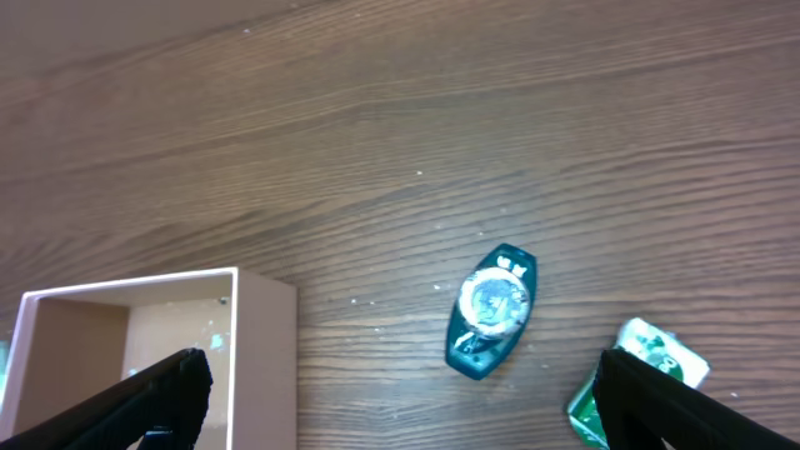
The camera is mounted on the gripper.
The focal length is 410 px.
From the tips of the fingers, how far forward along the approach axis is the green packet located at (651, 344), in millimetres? 154 mm
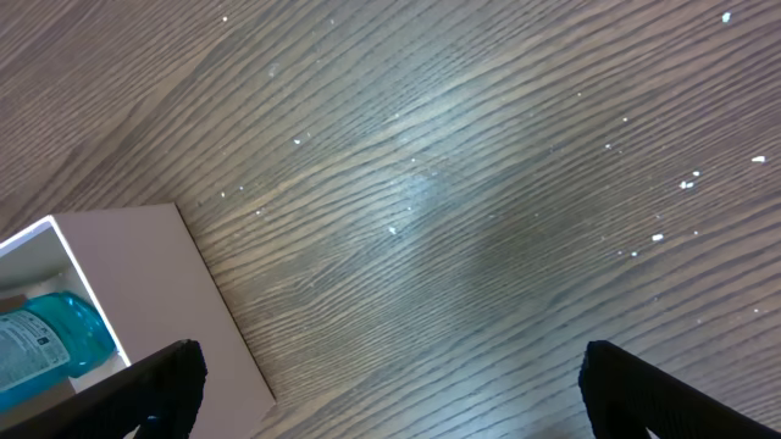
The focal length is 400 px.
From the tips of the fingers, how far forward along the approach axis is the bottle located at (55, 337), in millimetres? 170 mm
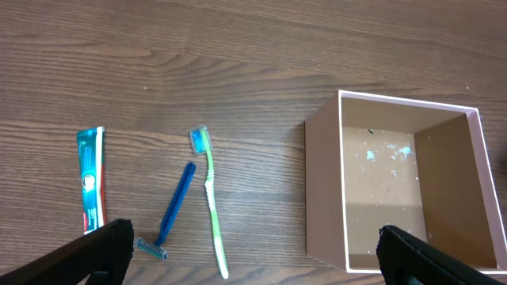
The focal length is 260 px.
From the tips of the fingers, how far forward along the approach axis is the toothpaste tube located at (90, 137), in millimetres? 210 mm
